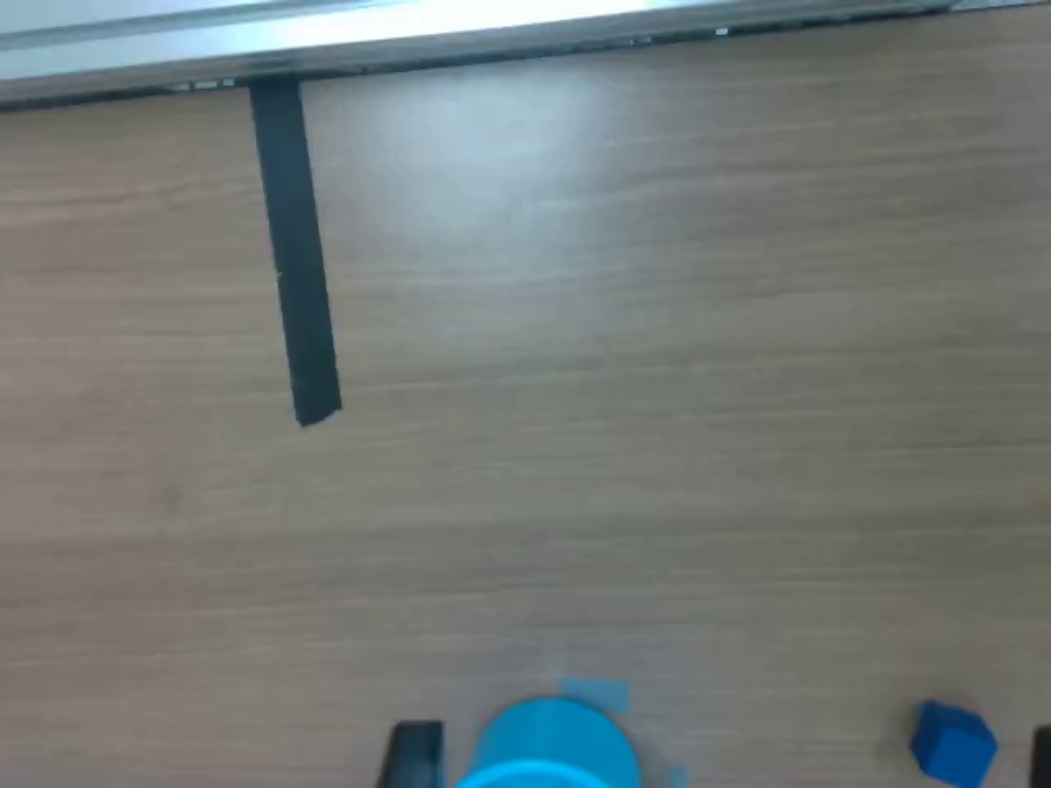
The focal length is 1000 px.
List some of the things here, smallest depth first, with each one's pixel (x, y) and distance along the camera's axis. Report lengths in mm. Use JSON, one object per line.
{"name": "blue cup", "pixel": [541, 742], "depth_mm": 443}
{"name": "blue cube", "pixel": [953, 746], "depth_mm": 448}
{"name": "black tape strip", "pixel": [279, 125], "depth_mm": 456}

